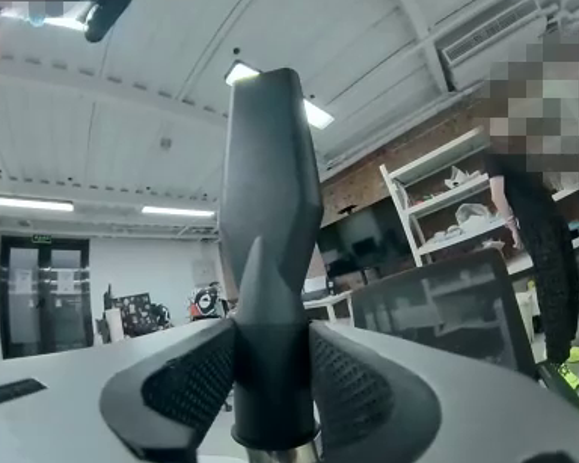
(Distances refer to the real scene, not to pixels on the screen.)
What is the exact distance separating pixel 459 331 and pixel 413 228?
2411 millimetres

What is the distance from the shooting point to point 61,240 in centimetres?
346.0

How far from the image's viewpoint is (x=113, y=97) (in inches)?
56.35

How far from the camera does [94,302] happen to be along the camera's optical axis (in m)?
3.671

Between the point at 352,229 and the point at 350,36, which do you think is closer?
the point at 350,36

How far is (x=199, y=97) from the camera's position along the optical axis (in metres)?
1.986

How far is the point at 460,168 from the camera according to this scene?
8.060 feet

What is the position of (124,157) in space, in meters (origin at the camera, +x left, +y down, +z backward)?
(2.138, -0.935, -2.435)

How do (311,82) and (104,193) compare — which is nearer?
(311,82)

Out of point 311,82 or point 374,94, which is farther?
point 374,94

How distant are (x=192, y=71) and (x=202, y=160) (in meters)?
1.493

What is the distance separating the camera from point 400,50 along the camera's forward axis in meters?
1.949

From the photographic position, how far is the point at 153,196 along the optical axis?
137.71 inches

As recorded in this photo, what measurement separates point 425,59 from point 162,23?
9.278 feet

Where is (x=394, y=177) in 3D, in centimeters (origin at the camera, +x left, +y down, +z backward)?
(-119.8, -60.1, -244.4)

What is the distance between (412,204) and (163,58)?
127.29 inches

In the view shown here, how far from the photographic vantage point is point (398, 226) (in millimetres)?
2596
